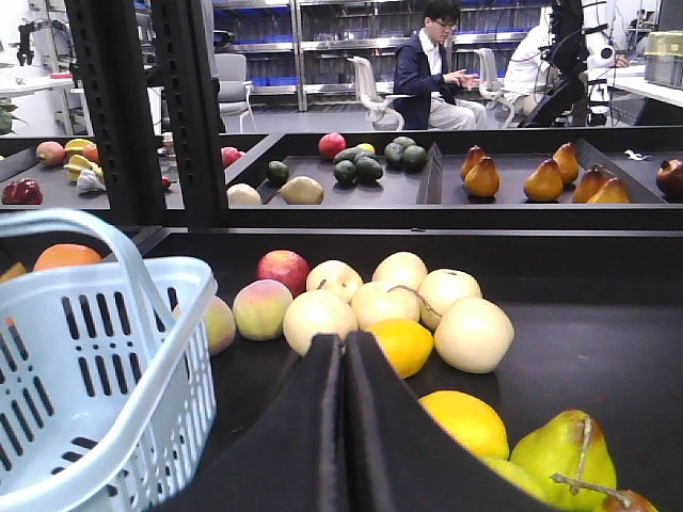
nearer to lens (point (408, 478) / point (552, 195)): Point (408, 478)
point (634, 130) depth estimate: 147.0 cm
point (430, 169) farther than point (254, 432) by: 120.0 cm
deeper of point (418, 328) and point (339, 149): Point (339, 149)
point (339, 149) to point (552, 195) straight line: 62.8 cm
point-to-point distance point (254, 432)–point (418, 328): 52.1 cm
